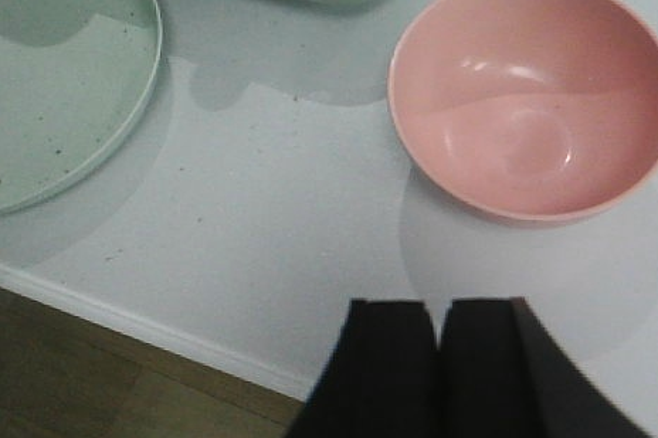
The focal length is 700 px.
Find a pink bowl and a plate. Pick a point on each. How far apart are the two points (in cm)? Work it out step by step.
Pink bowl: at (535, 94), depth ≈ 37.1 cm
Plate: at (68, 20), depth ≈ 40.2 cm
Difference across the image ≈ 26.6 cm
Depth difference = 40.2 − 37.1 = 3.1 cm
Straight-line distance = √(difference across the image² + depth difference²) = √(26.6² + 3.1²) = 26.8 cm
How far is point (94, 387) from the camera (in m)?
1.058
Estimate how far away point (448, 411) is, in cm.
8.8
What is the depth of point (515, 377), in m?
0.092
